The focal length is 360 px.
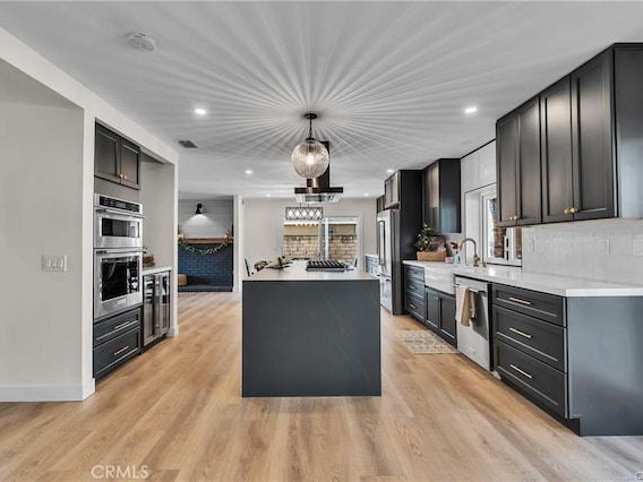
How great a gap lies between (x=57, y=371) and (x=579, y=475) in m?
3.51

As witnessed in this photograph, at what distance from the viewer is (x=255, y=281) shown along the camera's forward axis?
9.55 ft

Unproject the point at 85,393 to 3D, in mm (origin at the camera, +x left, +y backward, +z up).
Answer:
(1870, -2796, -1206)

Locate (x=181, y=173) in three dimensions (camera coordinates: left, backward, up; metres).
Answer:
(2.50, -6.37, 1.20)

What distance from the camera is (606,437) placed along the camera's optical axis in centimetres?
233

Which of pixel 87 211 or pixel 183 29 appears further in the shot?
pixel 87 211

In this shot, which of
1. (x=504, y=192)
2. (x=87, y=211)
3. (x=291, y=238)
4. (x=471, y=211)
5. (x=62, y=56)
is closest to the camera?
(x=62, y=56)

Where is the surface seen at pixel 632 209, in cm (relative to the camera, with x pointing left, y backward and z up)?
(-199, -241, 20)

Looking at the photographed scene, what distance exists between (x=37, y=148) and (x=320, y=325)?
2.65 meters

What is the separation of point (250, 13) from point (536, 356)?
9.60ft

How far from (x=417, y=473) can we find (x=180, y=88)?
10.2 ft

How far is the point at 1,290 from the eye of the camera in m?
2.72

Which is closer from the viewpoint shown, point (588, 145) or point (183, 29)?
point (183, 29)

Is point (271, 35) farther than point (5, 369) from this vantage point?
No

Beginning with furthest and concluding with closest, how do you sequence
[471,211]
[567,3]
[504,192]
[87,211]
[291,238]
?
[291,238], [471,211], [504,192], [87,211], [567,3]

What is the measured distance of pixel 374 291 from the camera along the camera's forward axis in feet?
9.65

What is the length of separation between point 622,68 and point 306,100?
87.7 inches

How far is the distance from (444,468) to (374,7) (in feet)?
8.24

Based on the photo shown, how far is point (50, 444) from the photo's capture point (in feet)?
7.06

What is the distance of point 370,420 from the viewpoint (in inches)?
98.1

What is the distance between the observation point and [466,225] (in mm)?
5453

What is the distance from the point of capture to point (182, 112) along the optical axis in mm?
3422

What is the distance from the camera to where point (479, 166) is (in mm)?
4999
